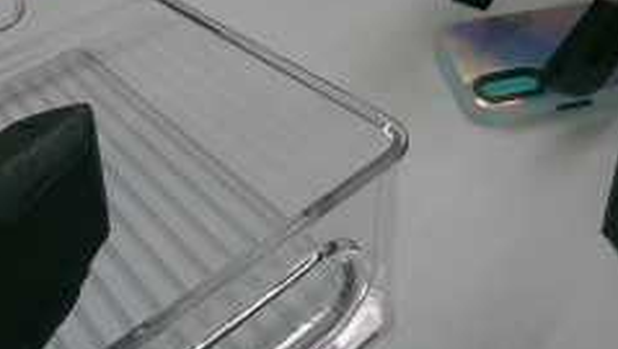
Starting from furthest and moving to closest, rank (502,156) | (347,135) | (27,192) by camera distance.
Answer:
(502,156)
(347,135)
(27,192)

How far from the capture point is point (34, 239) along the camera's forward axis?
0.073 m

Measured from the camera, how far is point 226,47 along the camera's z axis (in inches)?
7.16

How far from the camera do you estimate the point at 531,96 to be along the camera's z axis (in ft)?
0.778

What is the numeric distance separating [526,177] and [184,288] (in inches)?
5.31

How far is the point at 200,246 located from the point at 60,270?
129 mm

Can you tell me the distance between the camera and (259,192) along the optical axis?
22.5 centimetres

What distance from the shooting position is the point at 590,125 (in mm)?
235

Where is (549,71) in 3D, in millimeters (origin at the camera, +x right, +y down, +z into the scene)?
(94, -40, 216)

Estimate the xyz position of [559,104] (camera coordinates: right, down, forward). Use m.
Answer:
(0.108, -0.030, 0.238)

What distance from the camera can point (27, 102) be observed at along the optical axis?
28.9 cm

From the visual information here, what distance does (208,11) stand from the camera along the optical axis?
0.348 m

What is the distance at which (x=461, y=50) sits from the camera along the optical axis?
26.8 cm

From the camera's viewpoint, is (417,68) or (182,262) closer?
(182,262)

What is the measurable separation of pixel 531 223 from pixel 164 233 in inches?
5.33

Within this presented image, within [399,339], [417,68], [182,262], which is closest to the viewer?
[399,339]

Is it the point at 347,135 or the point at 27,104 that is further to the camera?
the point at 27,104

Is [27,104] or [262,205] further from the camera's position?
[27,104]

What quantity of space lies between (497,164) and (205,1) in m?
0.223

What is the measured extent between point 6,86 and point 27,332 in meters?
0.268

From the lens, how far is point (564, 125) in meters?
0.237

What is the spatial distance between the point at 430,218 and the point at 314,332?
74mm

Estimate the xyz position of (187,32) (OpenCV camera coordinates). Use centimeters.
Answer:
(-4.3, -5.1, 20.0)
